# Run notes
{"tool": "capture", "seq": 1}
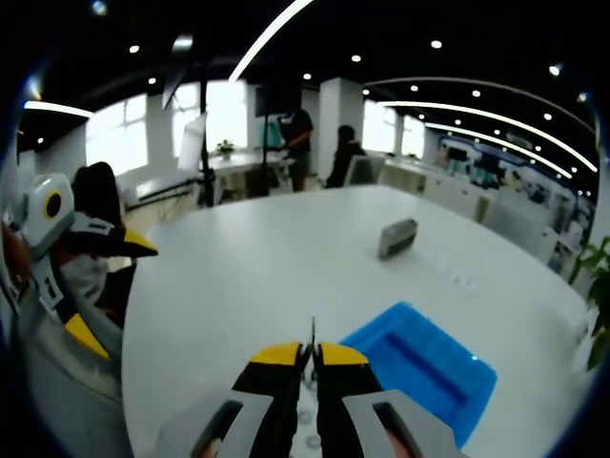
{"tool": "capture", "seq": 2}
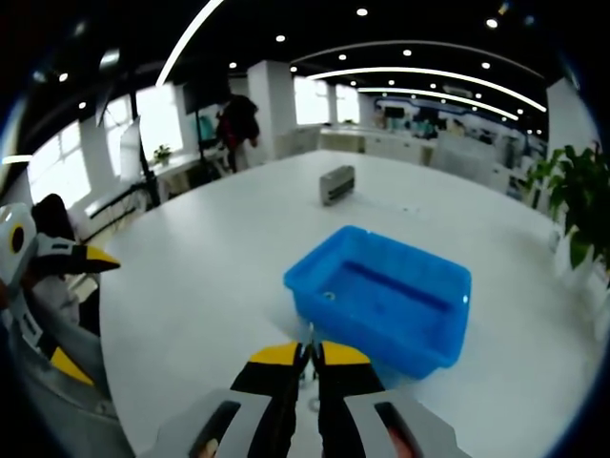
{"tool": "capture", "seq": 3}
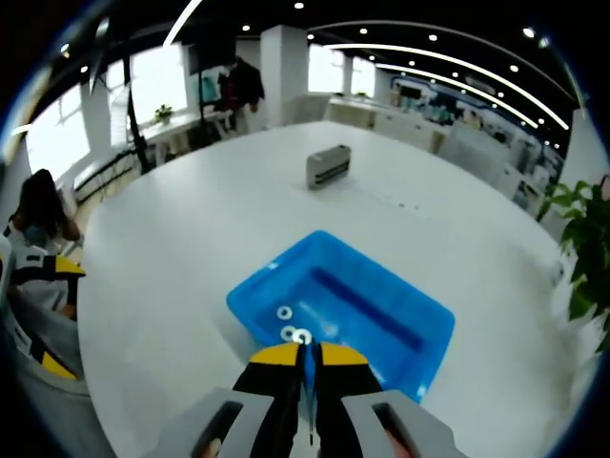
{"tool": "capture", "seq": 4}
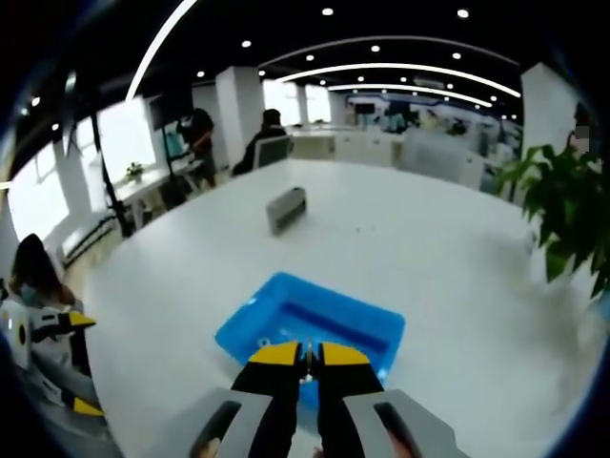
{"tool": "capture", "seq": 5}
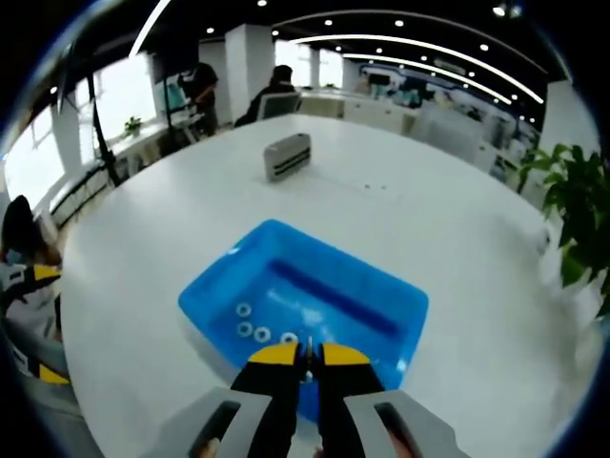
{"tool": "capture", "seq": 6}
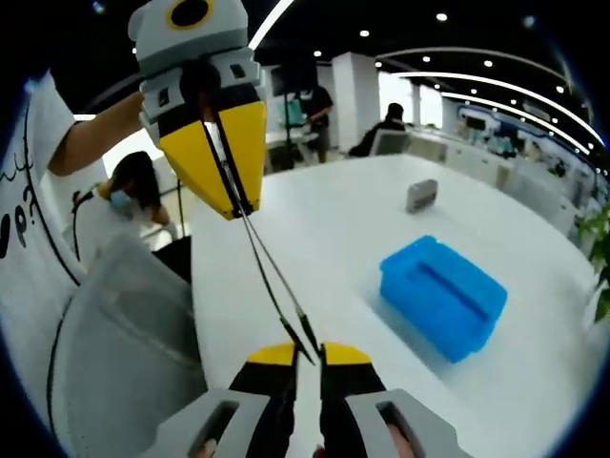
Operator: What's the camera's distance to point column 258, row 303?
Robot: about 27cm
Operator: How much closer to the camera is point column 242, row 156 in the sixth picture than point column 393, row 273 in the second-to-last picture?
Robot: 15cm
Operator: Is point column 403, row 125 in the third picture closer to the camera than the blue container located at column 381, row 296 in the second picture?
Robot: no
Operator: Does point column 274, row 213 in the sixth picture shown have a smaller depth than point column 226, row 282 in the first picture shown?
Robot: no
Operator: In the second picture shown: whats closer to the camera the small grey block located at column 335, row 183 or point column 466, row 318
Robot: point column 466, row 318
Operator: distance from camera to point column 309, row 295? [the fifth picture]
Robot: about 20cm
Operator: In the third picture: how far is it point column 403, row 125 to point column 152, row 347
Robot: about 263cm
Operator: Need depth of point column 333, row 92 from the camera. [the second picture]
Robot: about 449cm
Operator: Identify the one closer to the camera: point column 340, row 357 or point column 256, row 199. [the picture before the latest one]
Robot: point column 340, row 357
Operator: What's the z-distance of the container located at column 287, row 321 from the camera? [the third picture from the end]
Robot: about 25cm
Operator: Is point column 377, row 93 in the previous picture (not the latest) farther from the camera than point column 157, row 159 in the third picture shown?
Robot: yes
